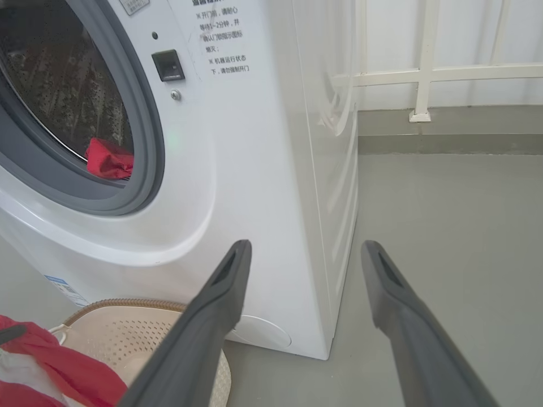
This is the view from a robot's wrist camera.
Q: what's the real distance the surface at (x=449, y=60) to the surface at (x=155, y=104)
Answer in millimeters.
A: 917
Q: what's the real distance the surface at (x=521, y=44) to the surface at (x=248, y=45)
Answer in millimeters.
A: 980
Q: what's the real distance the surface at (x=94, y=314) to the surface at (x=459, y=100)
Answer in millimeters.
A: 1176
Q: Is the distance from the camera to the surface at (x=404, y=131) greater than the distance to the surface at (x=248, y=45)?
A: yes
